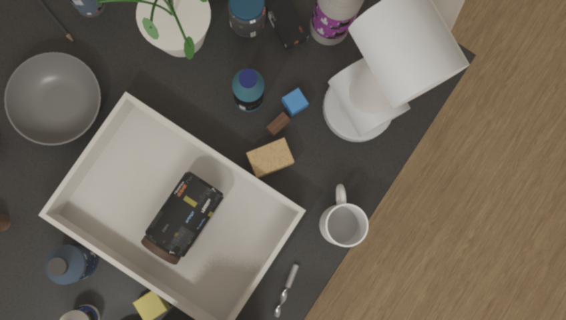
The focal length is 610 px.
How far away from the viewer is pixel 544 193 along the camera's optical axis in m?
2.001

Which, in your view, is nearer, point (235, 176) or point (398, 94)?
point (398, 94)

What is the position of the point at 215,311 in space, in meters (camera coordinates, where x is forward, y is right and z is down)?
(1.121, -0.124, 0.278)

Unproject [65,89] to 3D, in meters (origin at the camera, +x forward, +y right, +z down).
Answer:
(1.145, -0.407, -0.132)

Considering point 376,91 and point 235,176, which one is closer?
point 376,91

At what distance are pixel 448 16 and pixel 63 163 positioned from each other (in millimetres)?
749

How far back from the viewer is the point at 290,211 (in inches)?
45.09

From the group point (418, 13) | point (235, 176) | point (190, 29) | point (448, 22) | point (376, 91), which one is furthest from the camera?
point (235, 176)

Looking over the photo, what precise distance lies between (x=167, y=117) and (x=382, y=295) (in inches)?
42.51

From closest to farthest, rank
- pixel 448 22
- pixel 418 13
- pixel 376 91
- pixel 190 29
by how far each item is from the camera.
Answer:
pixel 418 13 → pixel 448 22 → pixel 376 91 → pixel 190 29

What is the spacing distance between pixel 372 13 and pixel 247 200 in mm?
543

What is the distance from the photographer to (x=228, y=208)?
114.0 cm

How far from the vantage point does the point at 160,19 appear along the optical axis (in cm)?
105.4

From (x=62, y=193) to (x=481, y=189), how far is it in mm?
1382

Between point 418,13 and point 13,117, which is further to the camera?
point 13,117

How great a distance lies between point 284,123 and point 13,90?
1.614ft

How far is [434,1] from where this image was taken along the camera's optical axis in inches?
28.60

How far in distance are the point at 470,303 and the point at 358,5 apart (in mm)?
1287

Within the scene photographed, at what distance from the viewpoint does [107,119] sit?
1.073m

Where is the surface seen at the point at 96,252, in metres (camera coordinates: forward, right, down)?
(1.051, -0.320, 0.158)

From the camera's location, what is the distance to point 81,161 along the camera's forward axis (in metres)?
1.064

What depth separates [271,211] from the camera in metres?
1.144

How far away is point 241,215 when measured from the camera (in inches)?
44.89
